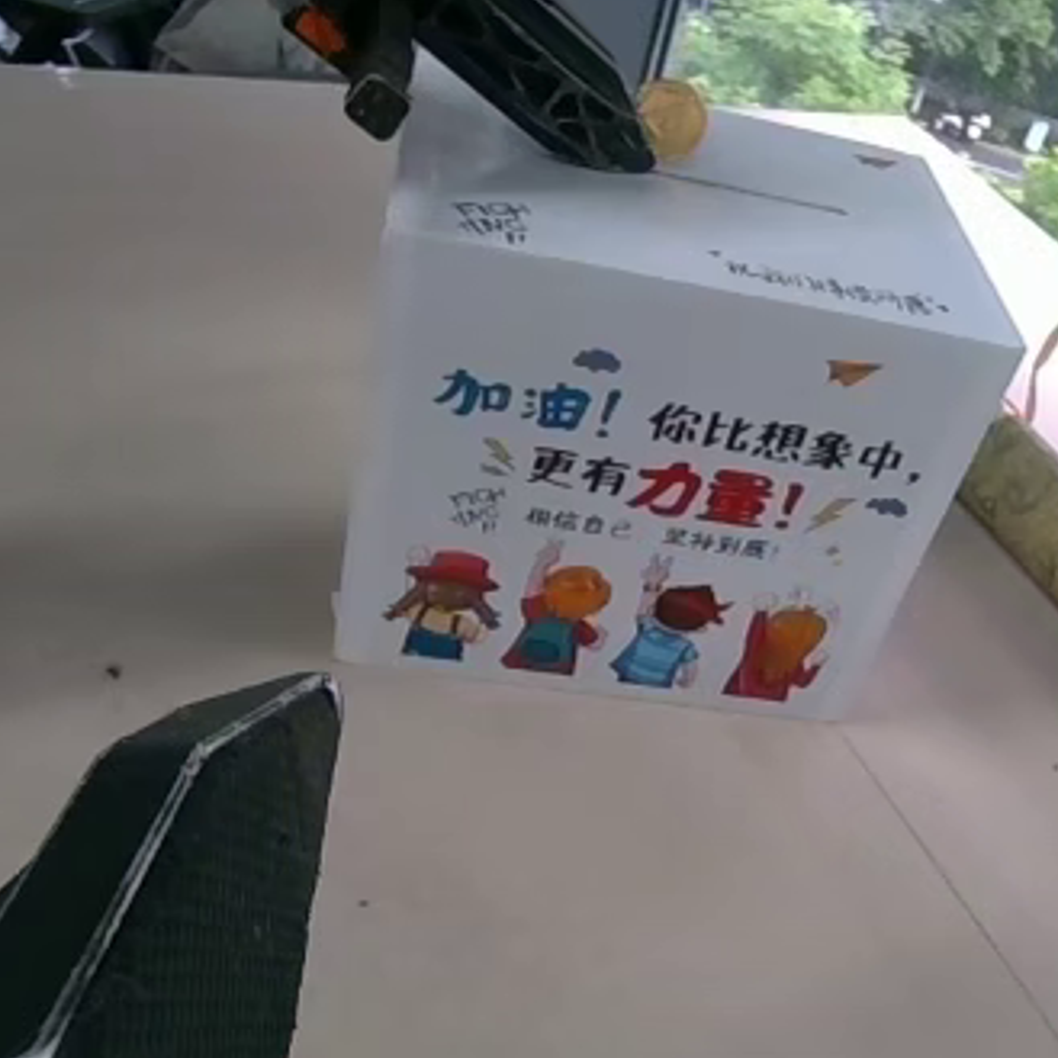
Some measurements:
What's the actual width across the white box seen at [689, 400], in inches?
Approx. 6.5 in.
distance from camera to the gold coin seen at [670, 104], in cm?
Approx. 36.5 cm.
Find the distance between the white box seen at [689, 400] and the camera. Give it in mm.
Approx. 342 mm.
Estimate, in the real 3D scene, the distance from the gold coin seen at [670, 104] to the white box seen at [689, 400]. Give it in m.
Approx. 0.092 m.
